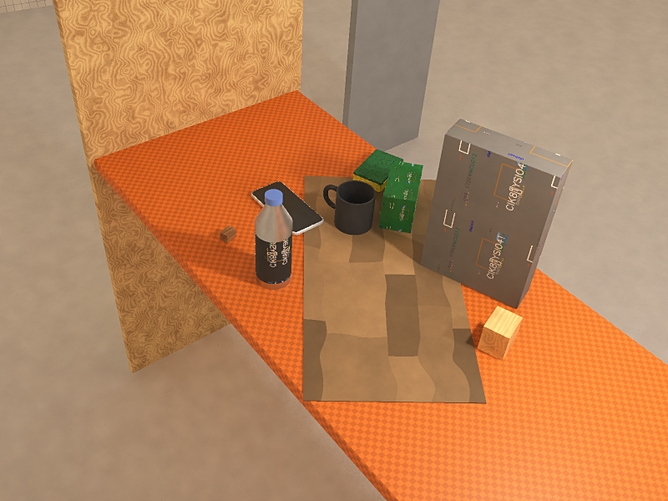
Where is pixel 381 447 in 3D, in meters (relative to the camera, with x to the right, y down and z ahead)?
(0.070, 0.293, 1.092)

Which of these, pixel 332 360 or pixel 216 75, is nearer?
pixel 332 360

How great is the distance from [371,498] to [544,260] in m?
1.099

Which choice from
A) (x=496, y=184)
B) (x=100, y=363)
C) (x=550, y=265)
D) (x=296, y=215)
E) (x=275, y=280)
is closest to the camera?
(x=496, y=184)

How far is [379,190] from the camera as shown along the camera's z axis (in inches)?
60.62

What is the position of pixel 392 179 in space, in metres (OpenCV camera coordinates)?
(0.115, -0.139, 1.445)

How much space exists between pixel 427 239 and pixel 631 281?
140.2 cm

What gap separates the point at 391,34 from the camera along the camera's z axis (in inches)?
101.25

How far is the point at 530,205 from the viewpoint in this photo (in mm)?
1175

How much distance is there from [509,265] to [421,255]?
19.5cm

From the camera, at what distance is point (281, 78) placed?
1.783 meters

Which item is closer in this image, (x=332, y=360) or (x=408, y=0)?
(x=332, y=360)

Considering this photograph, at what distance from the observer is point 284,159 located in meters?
1.615

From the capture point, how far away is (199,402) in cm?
200.4

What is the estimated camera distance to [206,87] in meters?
1.656

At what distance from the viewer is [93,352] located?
2.110 meters

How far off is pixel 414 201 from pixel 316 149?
0.344 metres
